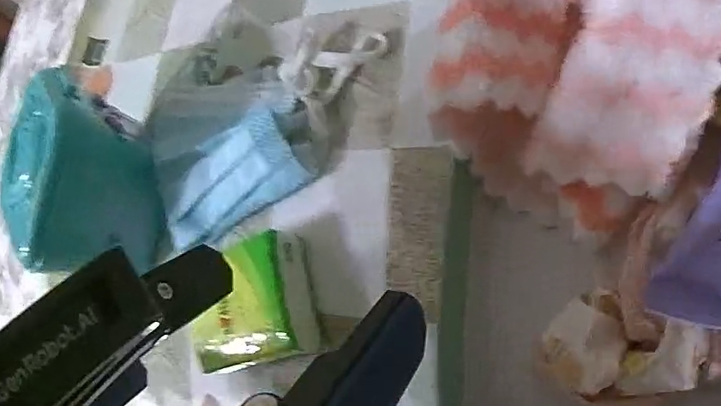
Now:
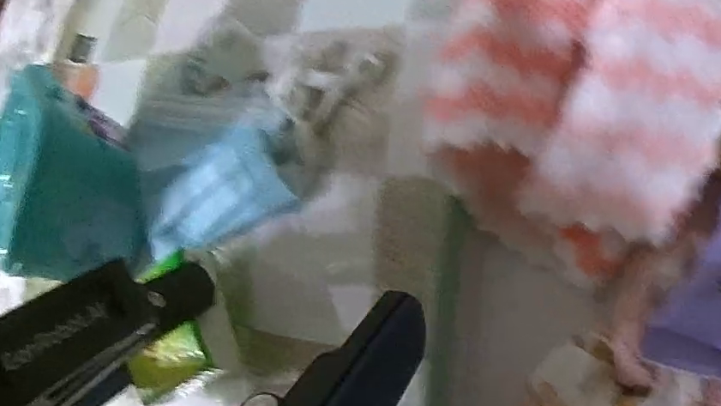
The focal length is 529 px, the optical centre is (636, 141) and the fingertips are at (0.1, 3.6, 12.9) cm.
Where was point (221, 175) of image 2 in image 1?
[237, 158]
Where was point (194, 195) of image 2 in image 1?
[211, 180]
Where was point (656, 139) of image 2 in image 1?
[653, 93]
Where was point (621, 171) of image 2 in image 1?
[620, 126]
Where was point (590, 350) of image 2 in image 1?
[597, 306]
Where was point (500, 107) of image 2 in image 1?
[499, 70]
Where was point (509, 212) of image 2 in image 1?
[513, 173]
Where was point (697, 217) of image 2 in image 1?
[696, 168]
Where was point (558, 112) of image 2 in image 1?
[557, 72]
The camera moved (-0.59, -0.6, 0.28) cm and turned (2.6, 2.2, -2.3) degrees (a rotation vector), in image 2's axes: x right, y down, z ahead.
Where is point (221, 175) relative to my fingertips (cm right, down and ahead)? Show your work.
Same point in image 1: (237, 158)
Lens distortion: too large to triangulate
Depth by eye ≈ 16.1 cm
Right of the camera ≈ -16.4 cm
Down from the camera ≈ 1.3 cm
Offset = (right, down, depth) − fingertips = (-16.4, 1.3, 16.1) − (0.1, 3.6, 12.9) = (-16.5, -2.3, 3.2) cm
Between the fingers? no
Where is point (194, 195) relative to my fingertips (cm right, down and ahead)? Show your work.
Same point in image 1: (211, 180)
Lens distortion: too large to triangulate
Depth by eye ≈ 15.8 cm
Right of the camera ≈ -18.0 cm
Down from the camera ≈ 2.2 cm
Offset = (right, down, depth) − fingertips = (-18.0, 2.2, 15.8) − (0.1, 3.6, 12.9) = (-18.1, -1.4, 2.9) cm
Between the fingers? no
